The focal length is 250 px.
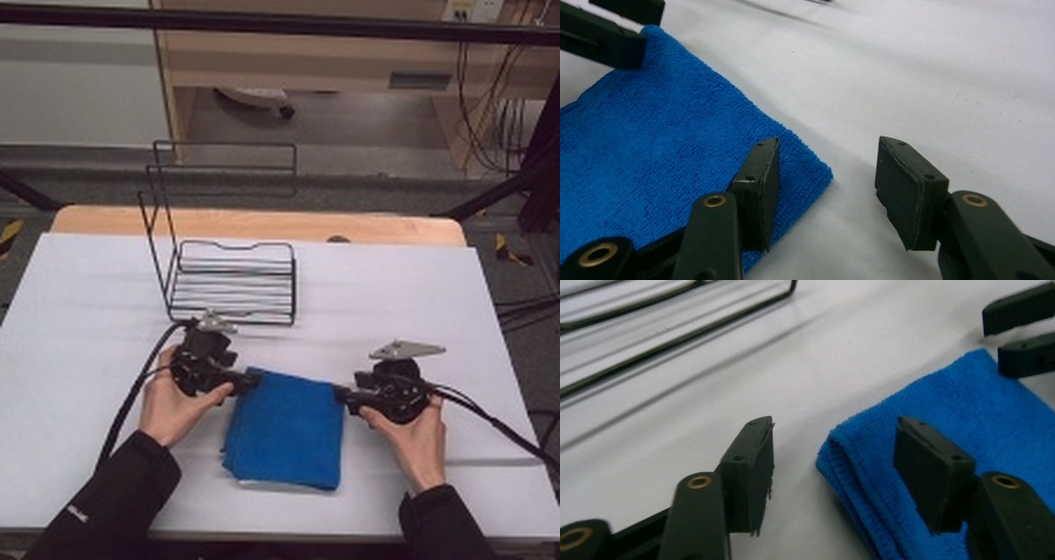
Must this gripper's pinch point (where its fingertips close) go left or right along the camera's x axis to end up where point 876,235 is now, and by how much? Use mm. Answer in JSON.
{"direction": "right", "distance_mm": 21}

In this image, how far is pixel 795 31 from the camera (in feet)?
0.592

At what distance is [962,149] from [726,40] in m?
0.172

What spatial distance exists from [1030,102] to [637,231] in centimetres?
18.6

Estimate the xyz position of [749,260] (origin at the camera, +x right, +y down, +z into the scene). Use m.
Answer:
(-0.023, 0.048, 0.101)

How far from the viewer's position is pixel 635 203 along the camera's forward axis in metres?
0.111

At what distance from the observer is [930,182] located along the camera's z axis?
64mm

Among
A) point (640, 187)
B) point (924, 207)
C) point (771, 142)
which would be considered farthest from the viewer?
point (640, 187)

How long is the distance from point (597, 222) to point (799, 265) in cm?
8.9

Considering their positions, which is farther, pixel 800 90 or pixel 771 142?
pixel 800 90

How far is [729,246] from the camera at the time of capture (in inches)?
2.06

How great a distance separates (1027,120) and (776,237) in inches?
5.01

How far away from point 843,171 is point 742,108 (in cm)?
6.0

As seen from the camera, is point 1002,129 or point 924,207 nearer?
point 924,207

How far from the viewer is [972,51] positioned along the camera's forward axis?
14.4cm

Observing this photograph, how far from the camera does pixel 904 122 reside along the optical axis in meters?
0.130

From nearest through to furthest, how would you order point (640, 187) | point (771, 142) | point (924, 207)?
point (924, 207) < point (771, 142) < point (640, 187)

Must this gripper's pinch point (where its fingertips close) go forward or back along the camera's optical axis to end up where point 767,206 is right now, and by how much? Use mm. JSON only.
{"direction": "back", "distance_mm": 38}

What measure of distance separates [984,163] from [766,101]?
11.7 centimetres

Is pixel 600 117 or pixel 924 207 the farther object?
pixel 600 117

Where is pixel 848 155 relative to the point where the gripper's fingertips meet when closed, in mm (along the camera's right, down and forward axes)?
(12, 1, 14)

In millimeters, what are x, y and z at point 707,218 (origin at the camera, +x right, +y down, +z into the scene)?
(-24, 19, 60)

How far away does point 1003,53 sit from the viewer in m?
0.138

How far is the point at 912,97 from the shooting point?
0.136 meters

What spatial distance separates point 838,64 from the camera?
157 millimetres

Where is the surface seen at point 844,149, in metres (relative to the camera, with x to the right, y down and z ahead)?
(0.019, 0.005, 0.129)

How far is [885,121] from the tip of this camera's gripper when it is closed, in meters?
0.041
